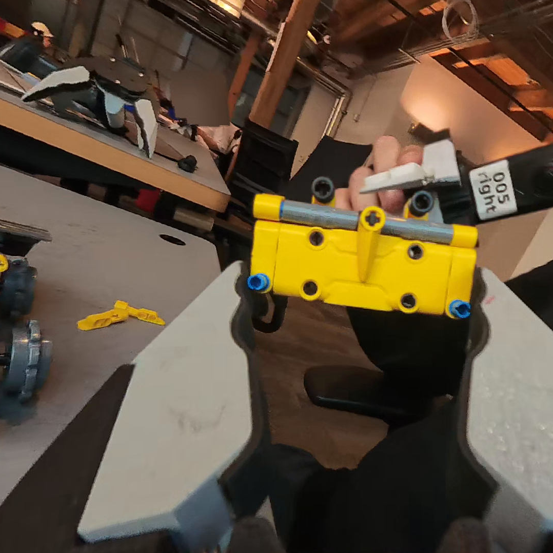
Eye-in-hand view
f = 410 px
Does the spot at pixel x=413, y=335 appear closer to the camera than the spot at pixel x=351, y=438 in this picture? (Y/N) Y.
How far away from the viewer does the spot at pixel x=1, y=285 sit (centimeters)? Roughly is fine. Number only. 29
How far from the camera would you say the spot at pixel x=343, y=197 is (centimeters)? Roughly is fine. Number only. 30
Which would the camera see as farther away: the spot at pixel x=105, y=370 or the spot at pixel x=101, y=98? spot at pixel x=101, y=98
Depth to the spot at pixel x=3, y=451, please. (Unit: centimeters) Roughly is fine. Number only. 20
